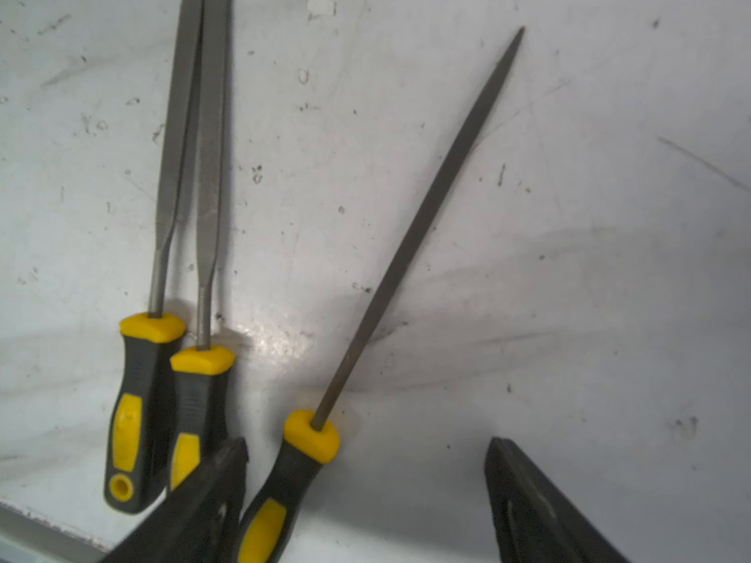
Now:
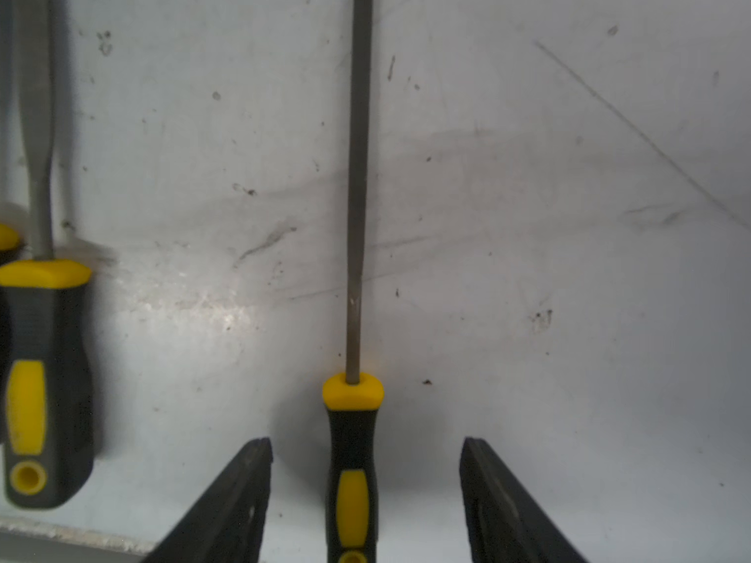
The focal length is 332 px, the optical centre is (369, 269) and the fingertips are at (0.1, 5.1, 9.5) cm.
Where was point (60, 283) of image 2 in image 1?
[215, 370]
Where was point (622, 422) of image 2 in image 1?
out of view
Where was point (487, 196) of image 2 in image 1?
[608, 292]
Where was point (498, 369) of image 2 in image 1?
[630, 480]
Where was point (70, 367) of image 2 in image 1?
[217, 438]
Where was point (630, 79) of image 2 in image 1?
out of view
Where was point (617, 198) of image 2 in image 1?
out of view
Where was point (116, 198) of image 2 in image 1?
[257, 296]
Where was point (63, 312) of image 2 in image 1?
[215, 393]
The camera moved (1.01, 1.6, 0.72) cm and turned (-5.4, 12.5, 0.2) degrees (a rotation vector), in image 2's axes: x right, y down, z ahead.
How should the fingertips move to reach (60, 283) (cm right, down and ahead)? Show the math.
In image 1: (215, 370)
Lens distortion: small, but non-square pixels can throw off triangulation
Depth by eye ~ 8.1 cm
Right of the camera = (x - centre x) * depth / focal length = (60 - 369) * 8.1 / 332 = -7.5 cm
Down from the camera = (y - centre y) * depth / focal length = (283 - 269) * 8.1 / 332 = 0.3 cm
From the fingertips = (right, down, depth) - fingertips = (-7.5, 0.3, 8.1) - (0.1, 5.1, 9.5) = (-7.6, -4.8, -1.4) cm
Would closing now pinch that exact spot? no
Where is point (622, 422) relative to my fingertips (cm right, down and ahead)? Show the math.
In image 1: out of view, so can't triangulate
Depth by eye ~ 10.9 cm
Right of the camera ~ 8.4 cm
Down from the camera ~ 4.7 cm
From the fingertips = (right, down, depth) - fingertips = (8.4, 4.7, 10.9) - (0.1, 5.1, 9.5) = (8.3, -0.4, 1.4) cm
Would closing now pinch that exact spot? no
